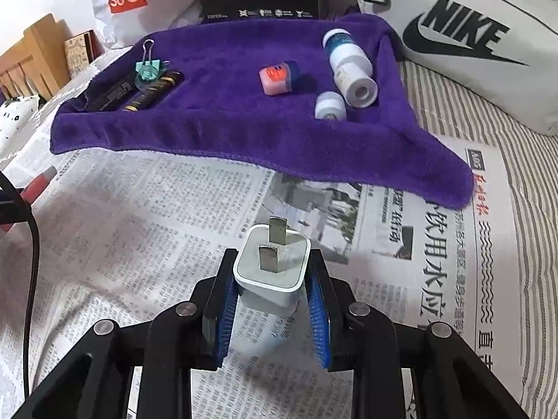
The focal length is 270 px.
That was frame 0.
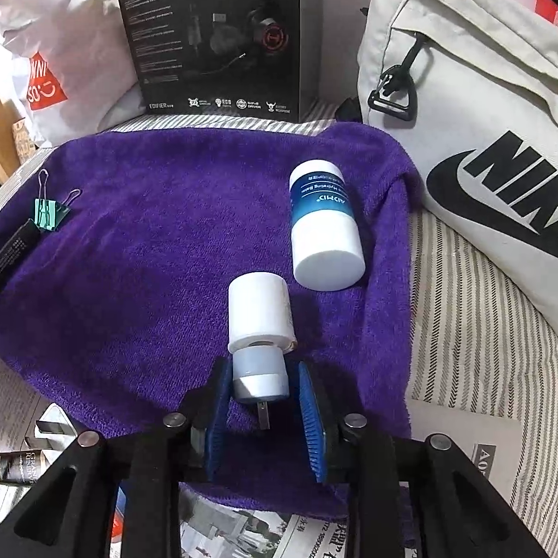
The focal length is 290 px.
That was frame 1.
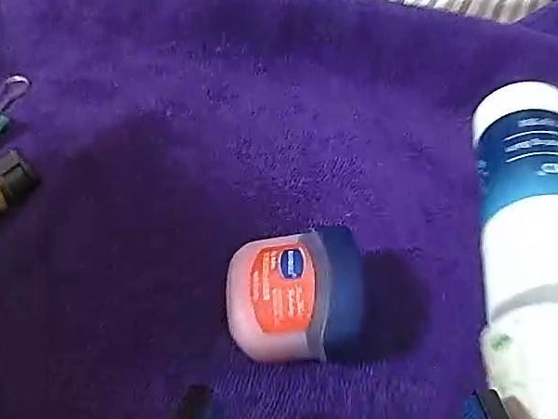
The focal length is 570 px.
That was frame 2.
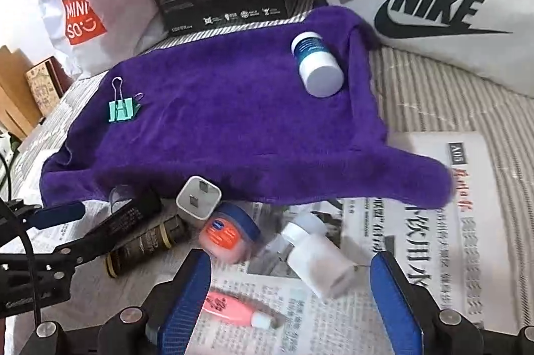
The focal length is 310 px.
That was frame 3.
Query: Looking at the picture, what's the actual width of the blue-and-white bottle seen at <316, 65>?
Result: 0.036 m
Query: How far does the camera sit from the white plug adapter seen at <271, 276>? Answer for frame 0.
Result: 0.097 m
